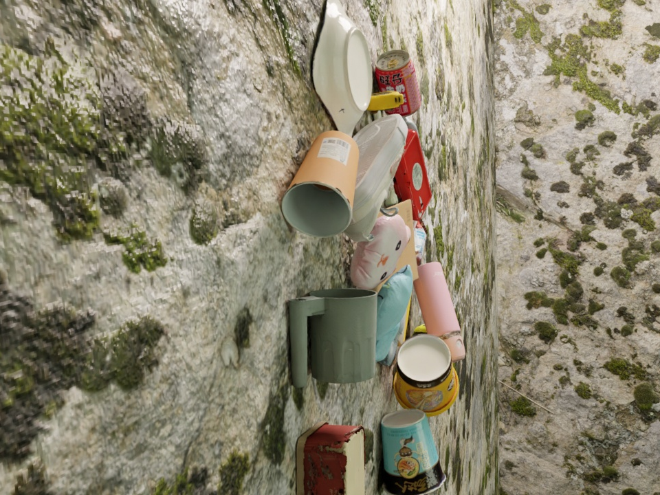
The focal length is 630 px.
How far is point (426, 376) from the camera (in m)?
1.054
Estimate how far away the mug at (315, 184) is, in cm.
73.3
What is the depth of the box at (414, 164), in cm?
118.2
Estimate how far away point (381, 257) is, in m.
0.919
